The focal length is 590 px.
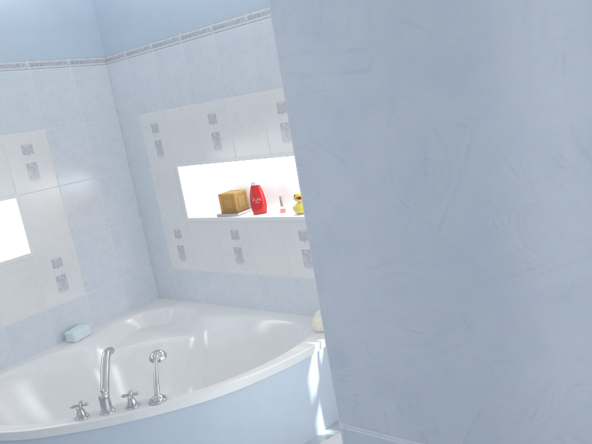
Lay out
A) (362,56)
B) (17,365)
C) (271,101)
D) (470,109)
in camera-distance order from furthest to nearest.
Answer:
(17,365), (271,101), (362,56), (470,109)

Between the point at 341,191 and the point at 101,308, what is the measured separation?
354cm

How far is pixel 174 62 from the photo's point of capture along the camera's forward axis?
333 centimetres

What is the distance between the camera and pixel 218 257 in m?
3.54

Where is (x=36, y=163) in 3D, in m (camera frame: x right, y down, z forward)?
(-1.47, -0.33, 3.37)

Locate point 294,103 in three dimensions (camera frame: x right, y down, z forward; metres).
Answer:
(0.00, -0.08, 0.42)

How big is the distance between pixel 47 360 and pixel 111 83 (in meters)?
1.71

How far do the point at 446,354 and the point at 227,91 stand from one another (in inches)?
114

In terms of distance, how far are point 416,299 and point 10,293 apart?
3.31 metres

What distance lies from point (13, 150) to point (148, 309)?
1254mm

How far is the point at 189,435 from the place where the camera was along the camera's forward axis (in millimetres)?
2547

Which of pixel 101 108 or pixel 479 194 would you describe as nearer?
pixel 479 194

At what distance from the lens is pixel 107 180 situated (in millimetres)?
3717

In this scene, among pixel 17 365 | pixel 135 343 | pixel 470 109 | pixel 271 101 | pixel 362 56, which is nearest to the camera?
pixel 470 109

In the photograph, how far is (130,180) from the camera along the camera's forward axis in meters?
3.84

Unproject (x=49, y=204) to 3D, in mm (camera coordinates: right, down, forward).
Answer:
(-1419, -99, 3423)

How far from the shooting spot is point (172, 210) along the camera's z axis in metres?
3.69

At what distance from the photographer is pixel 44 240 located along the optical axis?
11.1ft

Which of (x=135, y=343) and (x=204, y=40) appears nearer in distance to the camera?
(x=204, y=40)

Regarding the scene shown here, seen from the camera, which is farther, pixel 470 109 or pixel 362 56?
pixel 362 56

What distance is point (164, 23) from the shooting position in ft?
10.8

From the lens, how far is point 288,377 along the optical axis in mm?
2733
